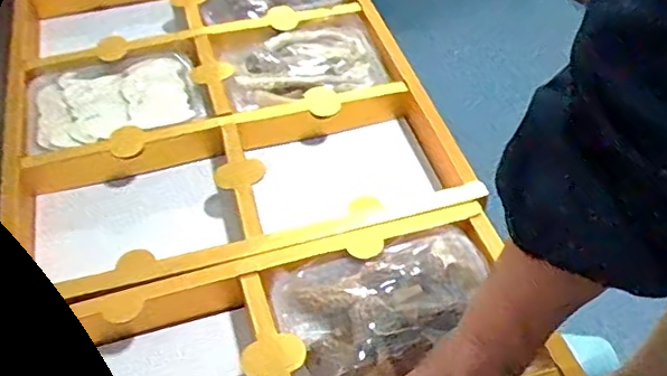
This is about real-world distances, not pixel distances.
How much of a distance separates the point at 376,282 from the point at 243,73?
285 millimetres

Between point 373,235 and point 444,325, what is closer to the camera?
point 444,325

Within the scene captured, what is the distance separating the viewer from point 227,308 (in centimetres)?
49.9

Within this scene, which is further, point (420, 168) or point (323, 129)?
point (420, 168)

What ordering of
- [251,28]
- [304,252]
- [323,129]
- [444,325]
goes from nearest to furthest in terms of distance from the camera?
[444,325] < [304,252] < [323,129] < [251,28]

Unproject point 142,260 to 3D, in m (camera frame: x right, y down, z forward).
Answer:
(-0.146, 0.055, 0.491)

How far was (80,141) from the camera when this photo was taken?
59.5 centimetres

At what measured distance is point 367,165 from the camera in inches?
25.98

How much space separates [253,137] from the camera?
0.61 m

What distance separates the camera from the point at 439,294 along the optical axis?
0.47 m

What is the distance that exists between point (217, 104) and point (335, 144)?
12.2 centimetres

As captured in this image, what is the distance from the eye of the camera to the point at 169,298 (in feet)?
1.56

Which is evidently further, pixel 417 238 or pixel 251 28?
pixel 251 28

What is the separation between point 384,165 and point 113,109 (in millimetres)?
275

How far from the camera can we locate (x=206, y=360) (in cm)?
47.9

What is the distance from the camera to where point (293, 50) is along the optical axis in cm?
67.6

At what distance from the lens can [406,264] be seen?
1.603 ft

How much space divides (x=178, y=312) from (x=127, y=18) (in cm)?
44.0

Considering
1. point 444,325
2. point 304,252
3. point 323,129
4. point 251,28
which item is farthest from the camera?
point 251,28

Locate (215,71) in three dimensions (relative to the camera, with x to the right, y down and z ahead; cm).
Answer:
(-11.8, -11.7, 64.2)

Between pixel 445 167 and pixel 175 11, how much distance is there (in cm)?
34.9

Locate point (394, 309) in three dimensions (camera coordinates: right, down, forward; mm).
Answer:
(44, 87, 460)

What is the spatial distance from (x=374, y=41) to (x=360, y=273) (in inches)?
12.07
